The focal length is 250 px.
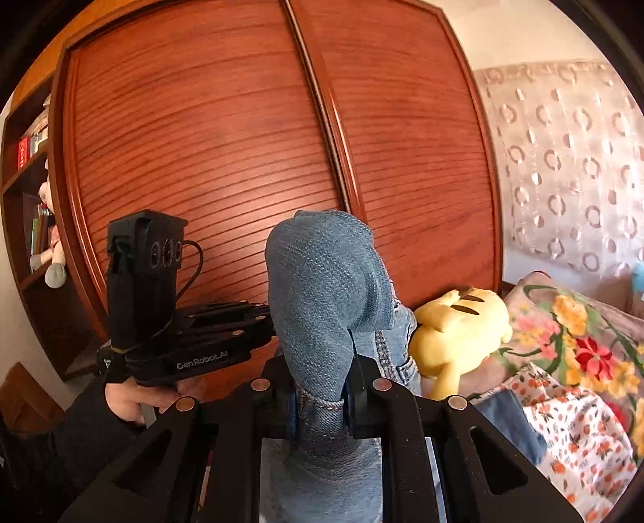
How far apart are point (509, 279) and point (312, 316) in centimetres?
233.9

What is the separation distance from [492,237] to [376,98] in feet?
2.686

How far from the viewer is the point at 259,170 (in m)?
0.620

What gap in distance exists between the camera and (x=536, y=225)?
1398mm

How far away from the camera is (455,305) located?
73.4cm

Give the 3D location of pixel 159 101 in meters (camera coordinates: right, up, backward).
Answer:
(-0.418, 0.460, -0.453)

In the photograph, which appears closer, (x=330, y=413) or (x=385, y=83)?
(x=330, y=413)

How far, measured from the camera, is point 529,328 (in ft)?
2.250

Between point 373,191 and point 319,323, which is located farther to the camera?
point 373,191

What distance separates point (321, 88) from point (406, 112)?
1.027 feet

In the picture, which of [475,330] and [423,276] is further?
[423,276]

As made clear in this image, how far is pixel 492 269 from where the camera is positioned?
3.507 ft

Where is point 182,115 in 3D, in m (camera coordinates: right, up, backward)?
(-0.352, 0.417, -0.494)

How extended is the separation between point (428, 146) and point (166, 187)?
84.1 centimetres

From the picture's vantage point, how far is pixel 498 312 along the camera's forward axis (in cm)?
73.4

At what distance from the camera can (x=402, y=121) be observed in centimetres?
71.5

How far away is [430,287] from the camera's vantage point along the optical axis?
89.0 cm

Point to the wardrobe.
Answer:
[242,133]
